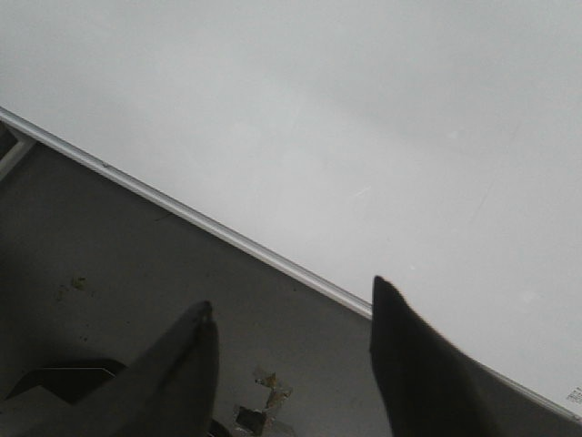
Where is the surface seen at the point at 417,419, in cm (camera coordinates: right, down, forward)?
(2.2, 3.6, 7.7)

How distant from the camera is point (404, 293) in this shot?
0.423m

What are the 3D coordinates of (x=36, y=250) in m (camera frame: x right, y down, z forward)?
(-0.642, 0.109, 1.153)

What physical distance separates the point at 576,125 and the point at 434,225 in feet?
0.408

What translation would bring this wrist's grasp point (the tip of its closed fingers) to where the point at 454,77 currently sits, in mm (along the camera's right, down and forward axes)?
(112, -122, 197)

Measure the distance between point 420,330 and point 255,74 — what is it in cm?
31.7

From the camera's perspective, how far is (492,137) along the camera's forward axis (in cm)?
32.3

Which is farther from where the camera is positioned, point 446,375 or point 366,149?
point 366,149

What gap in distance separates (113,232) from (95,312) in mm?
208

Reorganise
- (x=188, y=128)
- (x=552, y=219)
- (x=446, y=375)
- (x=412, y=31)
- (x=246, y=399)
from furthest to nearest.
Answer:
1. (x=246, y=399)
2. (x=188, y=128)
3. (x=552, y=219)
4. (x=412, y=31)
5. (x=446, y=375)

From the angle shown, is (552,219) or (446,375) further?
(552,219)

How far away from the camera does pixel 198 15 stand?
1.208ft

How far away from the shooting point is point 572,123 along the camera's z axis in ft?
0.977

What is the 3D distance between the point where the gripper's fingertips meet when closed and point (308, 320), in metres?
1.030

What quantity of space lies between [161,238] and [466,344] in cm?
91.2

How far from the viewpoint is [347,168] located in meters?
0.382

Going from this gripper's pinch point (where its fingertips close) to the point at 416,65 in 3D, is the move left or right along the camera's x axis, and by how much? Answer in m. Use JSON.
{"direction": "right", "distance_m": 0.087}

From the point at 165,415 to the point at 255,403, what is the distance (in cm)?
105.1

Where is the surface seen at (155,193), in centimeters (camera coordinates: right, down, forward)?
(-14.4, -1.6, 48.4)

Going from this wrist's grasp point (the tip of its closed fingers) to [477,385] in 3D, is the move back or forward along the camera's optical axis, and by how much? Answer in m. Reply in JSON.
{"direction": "back", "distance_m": 0.044}

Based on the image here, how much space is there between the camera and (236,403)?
1.029m

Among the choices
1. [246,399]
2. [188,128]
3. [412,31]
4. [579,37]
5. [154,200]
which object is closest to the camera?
[579,37]

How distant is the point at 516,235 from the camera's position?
13.82 inches

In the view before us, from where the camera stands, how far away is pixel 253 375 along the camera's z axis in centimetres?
105.6

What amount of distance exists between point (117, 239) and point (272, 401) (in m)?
0.563

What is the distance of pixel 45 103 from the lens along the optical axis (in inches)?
19.11

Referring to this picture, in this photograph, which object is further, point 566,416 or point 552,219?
point 566,416
